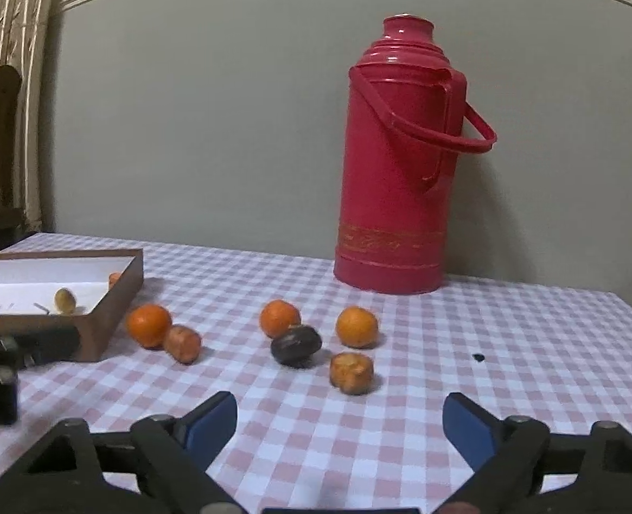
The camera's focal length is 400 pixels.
the brownish-orange fruit @ (351, 373) z-depth:
0.28 metres
the dark fruit @ (295, 346) distance to camera:
0.31 metres
the tall red thermos flask @ (394, 177) distance to camera:
0.47 metres
the spot at pixel (340, 467) observed depth:
0.21 metres
far object the spot at pixel (373, 399) vs the spot at pixel (33, 456):
The spot at pixel (373, 399)
depth to the spot at pixel (598, 129):
0.51 metres
depth excess of the spot at pixel (394, 278) over the spot at pixel (598, 395):
0.22 metres
